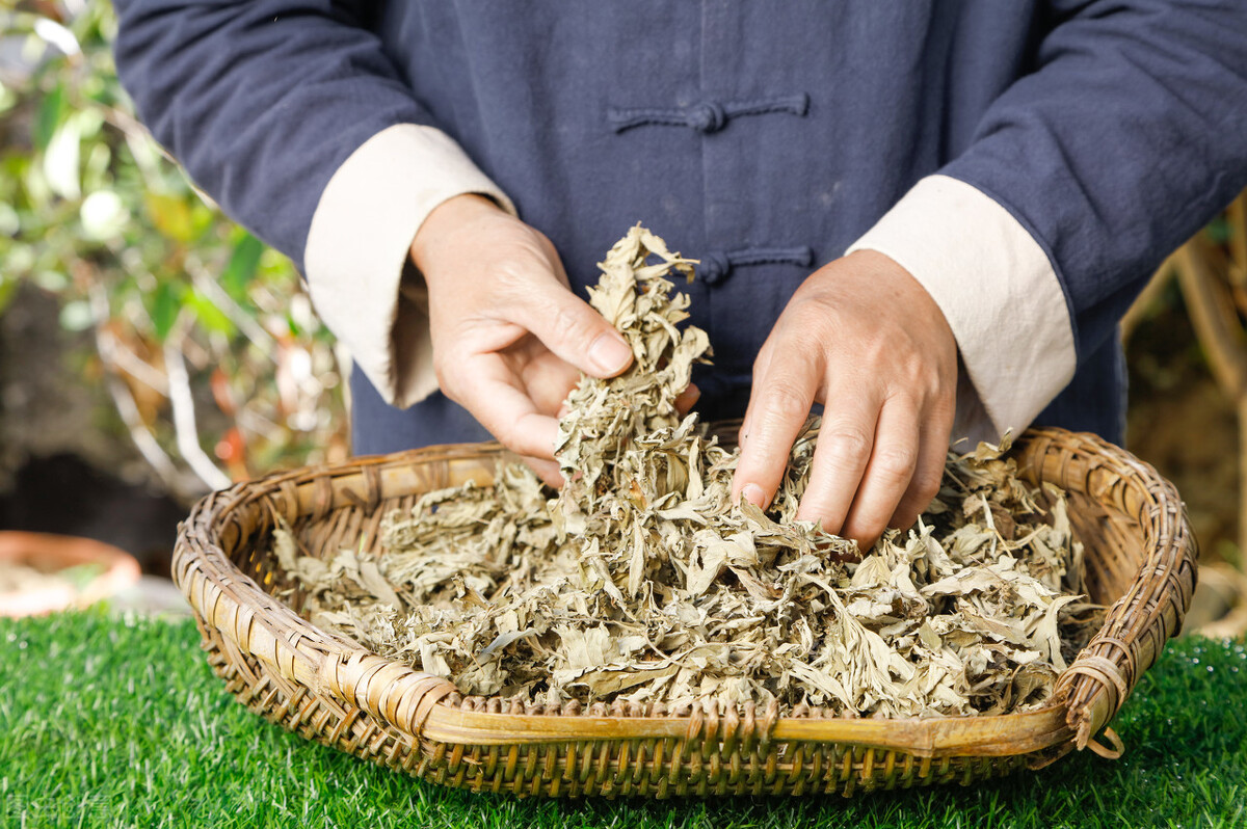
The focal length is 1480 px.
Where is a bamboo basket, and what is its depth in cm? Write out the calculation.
Pixel: (653, 736)
Endpoints: (204, 646), (1153, 653)
Span in pixels = √((1153 − 204)² + (653 − 646)²) = 949 px
Actual span ≈ 45.0 cm
Distance from the camera = focal length × actual span ÷ span in pixels = 1480 × 45.0 ÷ 949 = 70.2 cm
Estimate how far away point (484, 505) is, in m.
0.963
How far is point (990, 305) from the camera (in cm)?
85.1
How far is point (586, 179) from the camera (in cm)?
97.9
